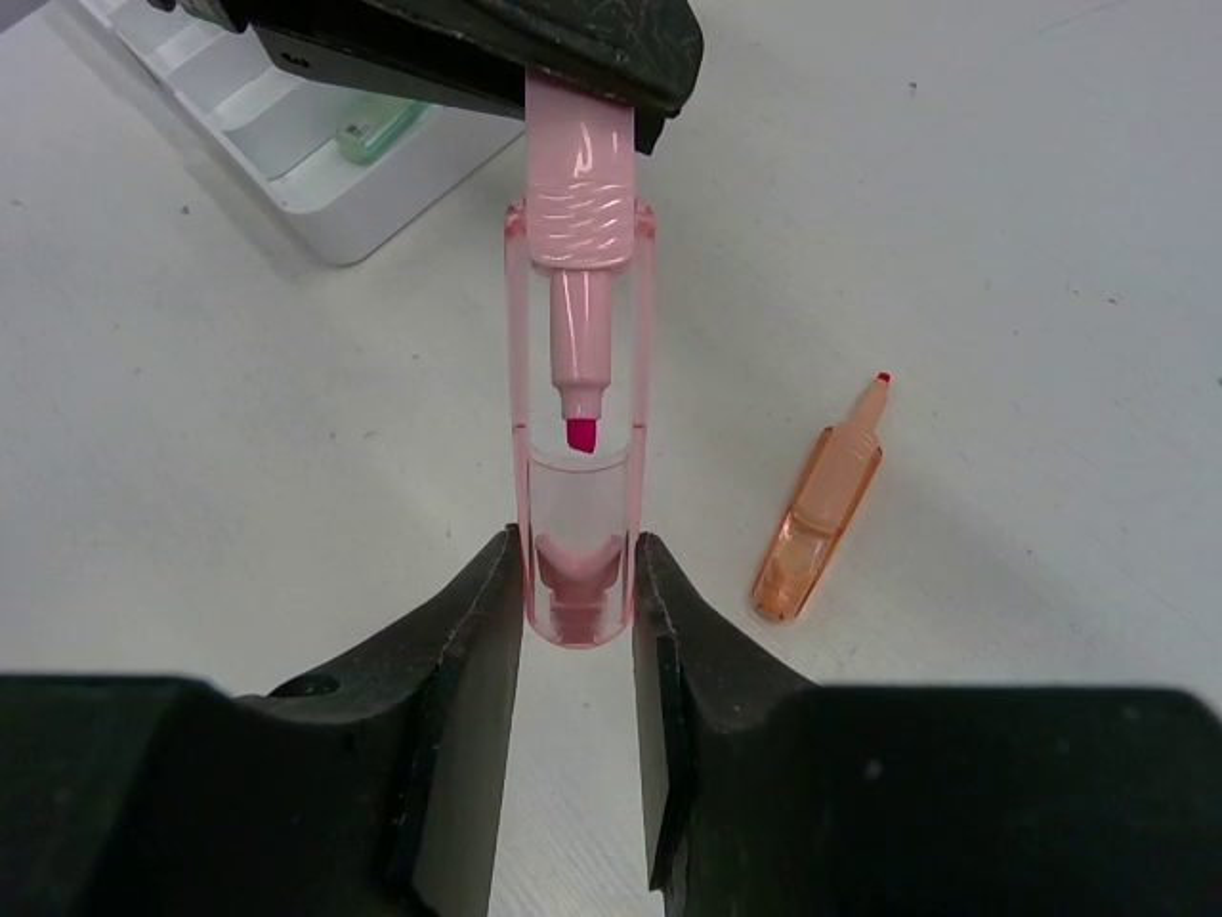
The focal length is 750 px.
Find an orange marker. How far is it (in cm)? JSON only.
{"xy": [846, 457], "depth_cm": 30.7}
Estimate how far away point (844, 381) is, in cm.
33.2
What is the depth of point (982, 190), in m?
0.358
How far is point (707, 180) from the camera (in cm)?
38.3
